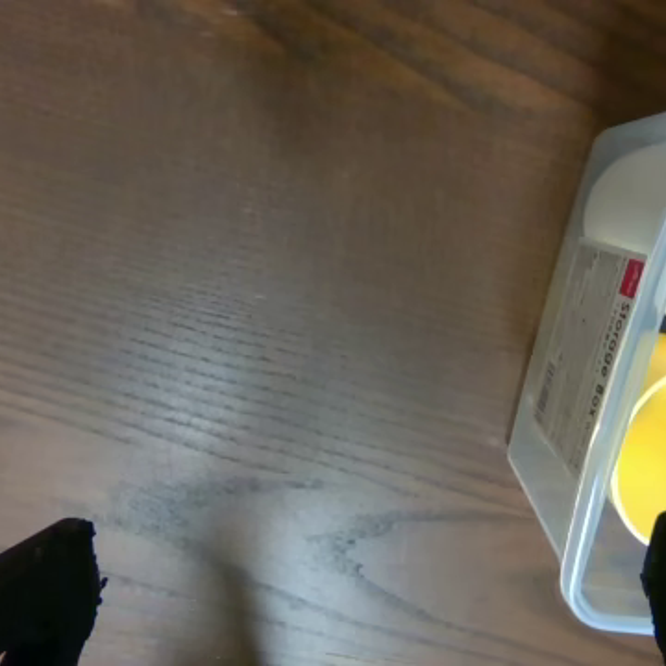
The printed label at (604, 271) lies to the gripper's right.
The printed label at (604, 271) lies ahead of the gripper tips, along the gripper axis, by 132 millimeters.
